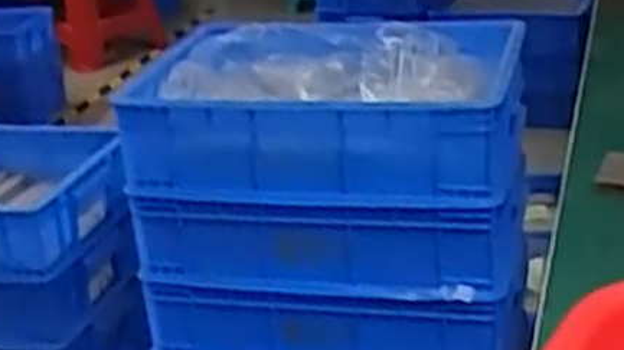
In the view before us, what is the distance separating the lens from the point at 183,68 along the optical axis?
1.32 meters

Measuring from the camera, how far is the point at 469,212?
112.4 cm

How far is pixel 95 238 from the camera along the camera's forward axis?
1592 millimetres

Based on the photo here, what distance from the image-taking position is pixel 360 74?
1289mm

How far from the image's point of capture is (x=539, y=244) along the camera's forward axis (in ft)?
6.74

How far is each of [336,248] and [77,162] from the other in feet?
2.13

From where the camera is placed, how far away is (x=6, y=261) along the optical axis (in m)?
1.50

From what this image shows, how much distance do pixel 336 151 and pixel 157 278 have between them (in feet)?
0.85

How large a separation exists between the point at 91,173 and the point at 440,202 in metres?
0.66

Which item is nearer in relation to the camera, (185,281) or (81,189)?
(185,281)

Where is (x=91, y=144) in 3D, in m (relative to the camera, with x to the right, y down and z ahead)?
(-0.328, -0.045, 1.680)

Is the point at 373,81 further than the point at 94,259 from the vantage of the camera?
No

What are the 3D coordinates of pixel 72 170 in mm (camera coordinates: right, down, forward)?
(-359, -7, 1699)

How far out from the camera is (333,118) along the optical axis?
3.664ft

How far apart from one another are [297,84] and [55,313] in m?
0.50

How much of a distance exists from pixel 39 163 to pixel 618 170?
1.09 meters

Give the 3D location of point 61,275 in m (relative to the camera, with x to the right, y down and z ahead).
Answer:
(-0.339, 0.136, 1.534)

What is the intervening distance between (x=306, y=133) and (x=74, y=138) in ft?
2.15

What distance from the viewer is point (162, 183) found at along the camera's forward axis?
3.920 feet

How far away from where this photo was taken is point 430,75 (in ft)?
3.79

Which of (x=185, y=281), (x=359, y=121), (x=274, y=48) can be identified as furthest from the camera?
(x=274, y=48)

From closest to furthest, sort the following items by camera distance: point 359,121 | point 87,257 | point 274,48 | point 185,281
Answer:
point 359,121
point 185,281
point 274,48
point 87,257
